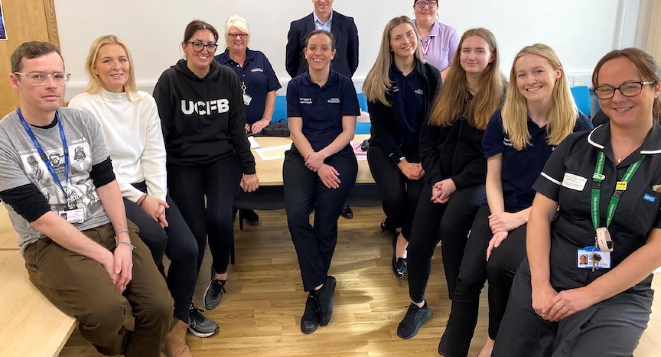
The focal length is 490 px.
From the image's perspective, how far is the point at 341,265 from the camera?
3.16 metres

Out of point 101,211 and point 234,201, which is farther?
point 234,201

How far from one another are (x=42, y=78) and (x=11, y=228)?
974 millimetres

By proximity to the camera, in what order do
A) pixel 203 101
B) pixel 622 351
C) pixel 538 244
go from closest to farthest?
pixel 622 351
pixel 538 244
pixel 203 101

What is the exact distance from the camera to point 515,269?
6.35 ft

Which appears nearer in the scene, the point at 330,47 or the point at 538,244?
the point at 538,244

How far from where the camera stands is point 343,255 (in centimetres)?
331

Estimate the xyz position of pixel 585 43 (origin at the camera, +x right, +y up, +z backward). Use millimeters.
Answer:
(2783, 1475, -5312)

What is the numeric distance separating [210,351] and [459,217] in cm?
135

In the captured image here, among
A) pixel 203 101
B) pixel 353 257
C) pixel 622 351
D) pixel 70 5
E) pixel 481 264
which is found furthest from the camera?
pixel 70 5

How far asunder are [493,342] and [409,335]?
1.50ft

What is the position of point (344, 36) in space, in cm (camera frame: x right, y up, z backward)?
(11, 115, -395)

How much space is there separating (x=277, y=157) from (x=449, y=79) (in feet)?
3.69

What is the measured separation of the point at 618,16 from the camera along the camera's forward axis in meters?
5.23

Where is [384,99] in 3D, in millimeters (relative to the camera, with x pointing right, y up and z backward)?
(306, 446, -2756)

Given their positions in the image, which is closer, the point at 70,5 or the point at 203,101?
the point at 203,101

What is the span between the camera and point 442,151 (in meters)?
2.55

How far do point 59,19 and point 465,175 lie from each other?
4387 millimetres

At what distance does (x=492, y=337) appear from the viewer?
2.11 meters

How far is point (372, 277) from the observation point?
118 inches

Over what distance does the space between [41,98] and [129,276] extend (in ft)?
2.42

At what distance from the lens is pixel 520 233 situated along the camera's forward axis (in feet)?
6.63

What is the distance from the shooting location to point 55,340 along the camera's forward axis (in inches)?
62.6
